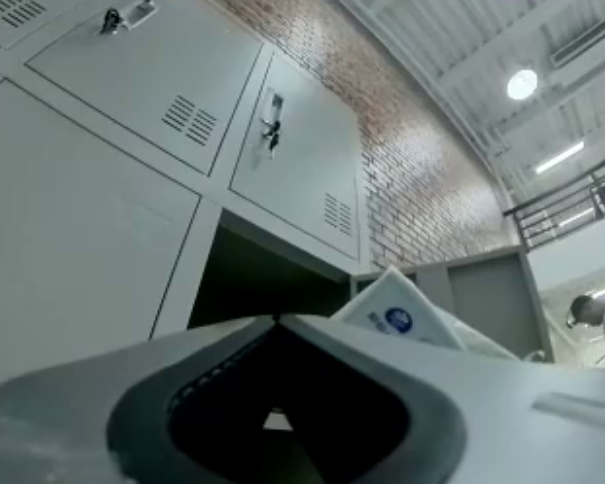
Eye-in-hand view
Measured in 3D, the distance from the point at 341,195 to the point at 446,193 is 222.8 centimeters.
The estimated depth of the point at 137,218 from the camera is 26.2 centimeters.
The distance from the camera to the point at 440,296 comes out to 39.8 centimeters.
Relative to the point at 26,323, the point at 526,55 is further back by 330.0 centimeters.
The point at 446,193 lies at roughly 241.4 centimeters from the camera.
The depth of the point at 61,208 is 21.0 centimeters.
